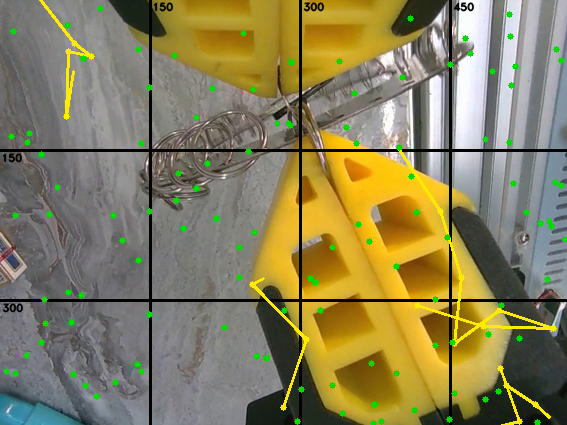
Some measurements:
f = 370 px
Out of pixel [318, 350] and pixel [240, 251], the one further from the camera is pixel [240, 251].
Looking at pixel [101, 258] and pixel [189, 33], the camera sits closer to pixel [189, 33].
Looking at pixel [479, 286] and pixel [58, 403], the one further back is pixel [58, 403].
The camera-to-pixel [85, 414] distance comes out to 353mm.
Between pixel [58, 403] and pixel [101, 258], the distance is 178mm.
